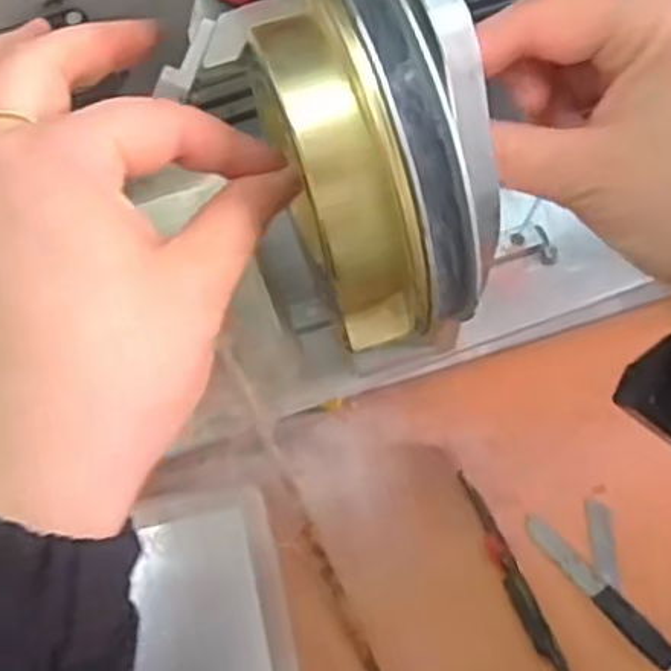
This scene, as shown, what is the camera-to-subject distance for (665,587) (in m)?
0.391

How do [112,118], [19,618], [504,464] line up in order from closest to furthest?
[19,618] → [112,118] → [504,464]

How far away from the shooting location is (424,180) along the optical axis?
24.7cm

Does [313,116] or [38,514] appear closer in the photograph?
[38,514]

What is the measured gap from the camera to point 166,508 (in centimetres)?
40.7

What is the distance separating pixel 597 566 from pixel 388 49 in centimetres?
24.7

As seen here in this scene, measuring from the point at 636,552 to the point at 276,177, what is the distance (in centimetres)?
23.5

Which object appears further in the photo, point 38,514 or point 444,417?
point 444,417

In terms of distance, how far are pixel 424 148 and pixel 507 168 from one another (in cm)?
4.1

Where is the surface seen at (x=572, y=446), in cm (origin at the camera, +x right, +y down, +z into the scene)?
(10.6, 4.9, 41.3)

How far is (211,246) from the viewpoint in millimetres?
251

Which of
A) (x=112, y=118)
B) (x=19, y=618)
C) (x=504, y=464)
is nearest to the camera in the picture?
(x=19, y=618)

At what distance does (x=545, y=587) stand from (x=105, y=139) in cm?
26.3

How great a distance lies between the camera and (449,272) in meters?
0.265

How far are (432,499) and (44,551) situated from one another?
8.88 inches

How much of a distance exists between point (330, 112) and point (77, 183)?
74 mm

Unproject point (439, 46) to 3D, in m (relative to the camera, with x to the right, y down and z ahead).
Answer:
(0.028, -0.077, 0.241)

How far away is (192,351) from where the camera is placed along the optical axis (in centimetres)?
23.8

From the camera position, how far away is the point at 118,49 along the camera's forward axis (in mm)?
275

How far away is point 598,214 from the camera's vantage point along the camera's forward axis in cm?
27.1

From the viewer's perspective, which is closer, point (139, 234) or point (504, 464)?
point (139, 234)

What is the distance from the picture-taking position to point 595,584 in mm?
388

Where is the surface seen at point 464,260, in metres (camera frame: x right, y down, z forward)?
(0.037, -0.022, 0.262)
